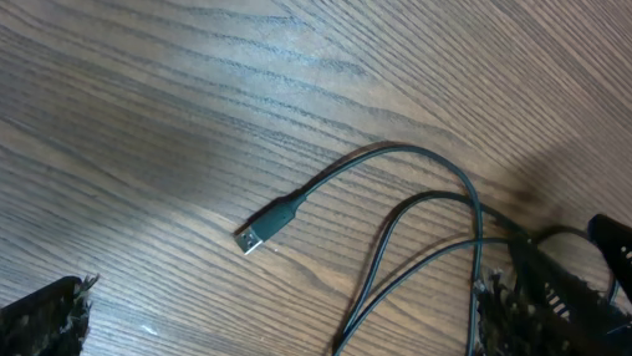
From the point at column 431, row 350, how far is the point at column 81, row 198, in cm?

27.6 cm or so.

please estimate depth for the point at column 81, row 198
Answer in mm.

The depth is 207 mm.

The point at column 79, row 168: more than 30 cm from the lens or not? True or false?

False

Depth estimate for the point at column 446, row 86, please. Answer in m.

0.264 m or so.

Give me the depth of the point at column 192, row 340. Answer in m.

The camera is 0.254 m from the point at column 192, row 340.

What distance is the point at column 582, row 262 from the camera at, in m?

Maybe 0.360 m.

